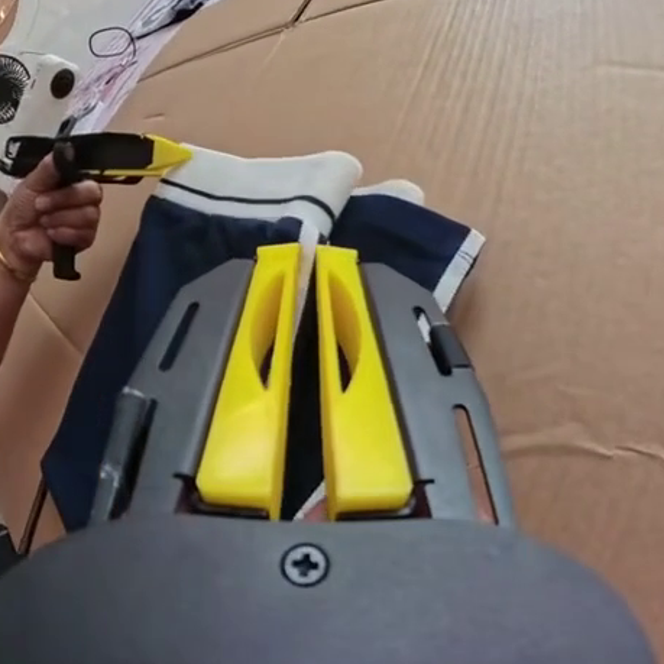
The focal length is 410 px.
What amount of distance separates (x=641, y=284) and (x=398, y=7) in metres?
0.598

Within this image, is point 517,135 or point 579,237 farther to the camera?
point 517,135

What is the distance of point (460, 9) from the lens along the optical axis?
46.8cm

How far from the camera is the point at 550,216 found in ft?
1.049

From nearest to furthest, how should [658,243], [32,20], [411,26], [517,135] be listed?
[658,243]
[517,135]
[411,26]
[32,20]

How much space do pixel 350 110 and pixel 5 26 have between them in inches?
94.43

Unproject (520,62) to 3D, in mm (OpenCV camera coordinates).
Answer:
(230, -305, 384)

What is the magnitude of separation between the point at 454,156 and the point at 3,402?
107.0cm

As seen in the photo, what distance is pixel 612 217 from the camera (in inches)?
11.37

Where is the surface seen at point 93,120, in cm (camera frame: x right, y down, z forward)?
(-100.3, -84.7, 136.2)

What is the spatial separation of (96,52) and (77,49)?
0.388 ft

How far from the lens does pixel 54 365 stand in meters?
0.704

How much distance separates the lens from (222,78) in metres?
0.789

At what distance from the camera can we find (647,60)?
296 mm

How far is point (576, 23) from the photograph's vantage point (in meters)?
0.355

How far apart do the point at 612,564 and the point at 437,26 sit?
0.659m

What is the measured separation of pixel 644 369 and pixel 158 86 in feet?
4.464

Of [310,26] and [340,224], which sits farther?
[310,26]

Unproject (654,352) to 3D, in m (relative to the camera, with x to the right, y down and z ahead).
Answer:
(0.233, 0.025, 0.246)

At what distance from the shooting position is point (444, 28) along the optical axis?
0.471 metres

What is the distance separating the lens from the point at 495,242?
0.341 metres

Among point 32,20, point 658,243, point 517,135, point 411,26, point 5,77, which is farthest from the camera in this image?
point 32,20

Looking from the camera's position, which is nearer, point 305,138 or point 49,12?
point 305,138
